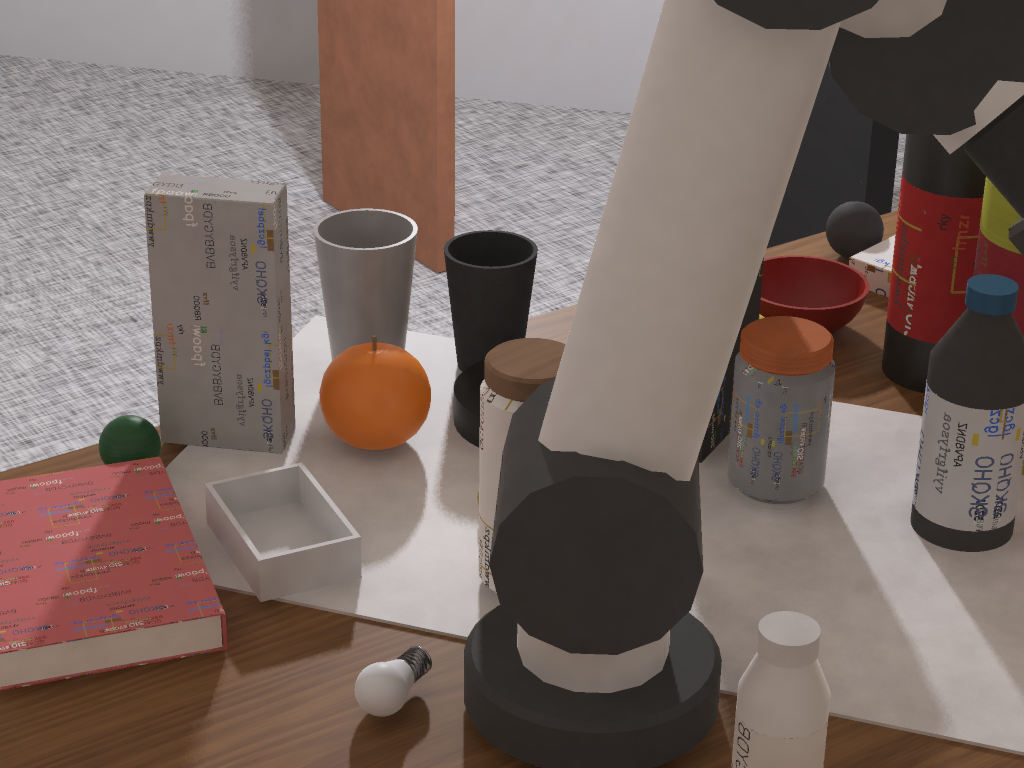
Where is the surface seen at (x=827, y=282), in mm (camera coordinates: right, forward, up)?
(240, 1624, 77)

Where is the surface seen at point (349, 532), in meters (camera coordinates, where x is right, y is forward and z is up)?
(-0.097, 1.278, -0.089)

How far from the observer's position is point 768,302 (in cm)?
155.5

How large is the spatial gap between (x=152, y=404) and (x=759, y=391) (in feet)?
6.909

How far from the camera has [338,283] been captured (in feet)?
4.826

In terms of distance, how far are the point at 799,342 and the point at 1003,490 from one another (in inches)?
6.04

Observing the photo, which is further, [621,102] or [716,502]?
[621,102]

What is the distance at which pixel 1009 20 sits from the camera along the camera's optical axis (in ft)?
3.365

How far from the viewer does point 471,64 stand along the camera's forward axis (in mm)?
4515

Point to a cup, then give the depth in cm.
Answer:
(365, 276), 146.2 cm

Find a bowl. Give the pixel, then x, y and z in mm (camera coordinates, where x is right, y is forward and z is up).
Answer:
(812, 290), at (229, 1628, 71)

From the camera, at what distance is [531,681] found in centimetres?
113.3

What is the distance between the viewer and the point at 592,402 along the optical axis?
3.453 ft

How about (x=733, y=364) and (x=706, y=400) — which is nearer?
(x=706, y=400)

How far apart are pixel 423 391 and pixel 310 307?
7.379 ft

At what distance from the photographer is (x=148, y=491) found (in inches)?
52.04

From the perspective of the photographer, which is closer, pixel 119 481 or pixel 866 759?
pixel 866 759

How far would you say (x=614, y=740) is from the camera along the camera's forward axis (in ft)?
3.619

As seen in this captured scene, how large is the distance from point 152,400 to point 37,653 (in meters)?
2.171
